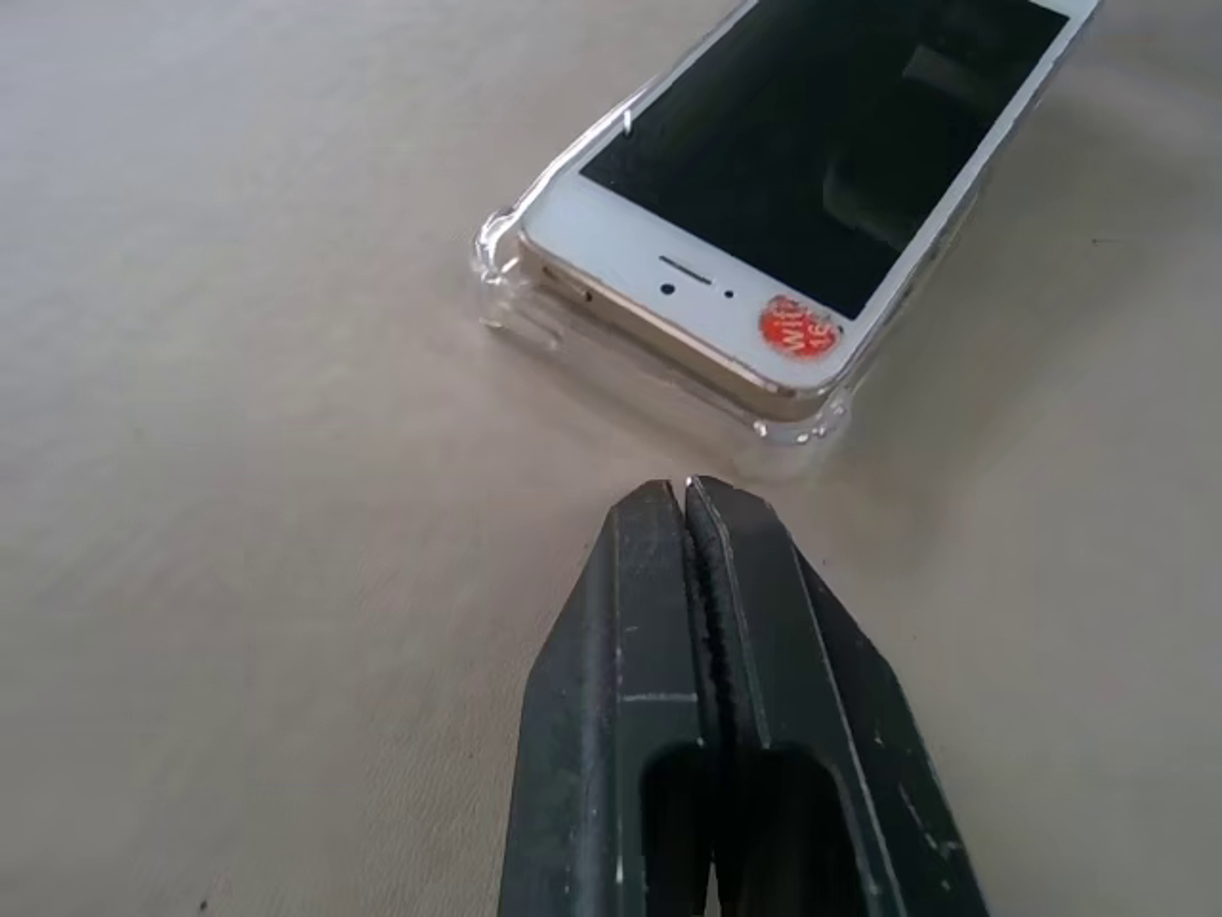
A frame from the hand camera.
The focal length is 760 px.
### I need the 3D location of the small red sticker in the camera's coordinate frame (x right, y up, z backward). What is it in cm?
(2.5, 1.9, -10.6)

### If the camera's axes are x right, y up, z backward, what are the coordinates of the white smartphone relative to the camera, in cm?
(2.2, 3.7, -11.5)

